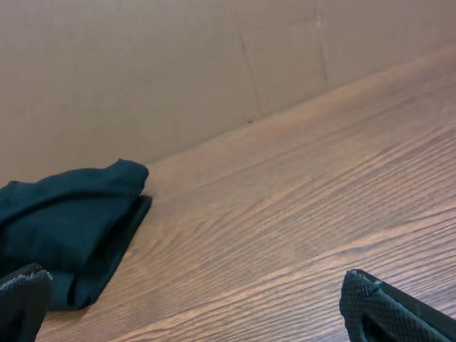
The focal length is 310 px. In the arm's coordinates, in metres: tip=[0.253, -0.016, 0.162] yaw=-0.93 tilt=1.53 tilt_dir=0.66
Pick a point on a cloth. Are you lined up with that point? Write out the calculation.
Cloth: pixel (59, 222)
Spot straight below the gripper: below the image
Error right in the image ≈ -0.201 m
Error up in the image ≈ 0.214 m
Image right, in the arm's axes = (cos(yaw), sin(yaw)) = (cos(-0.93), sin(-0.93)) = (0.598, -0.802)
Image up, in the arm's axes = (-sin(yaw), cos(yaw)) = (0.802, 0.598)
Move = error right × image right + error up × image up = -0.201 × (0.598, -0.802) + 0.214 × (0.802, 0.598) = (0.051, 0.289) m
Target = tip + move = (0.253, -0.016) + (0.051, 0.289) = (0.304, 0.273) m
Distance to move = √(0.051² + 0.289²) = 0.293 m
Lined up (within 0.02 m)? 0.293 ≥ 0.02, so no
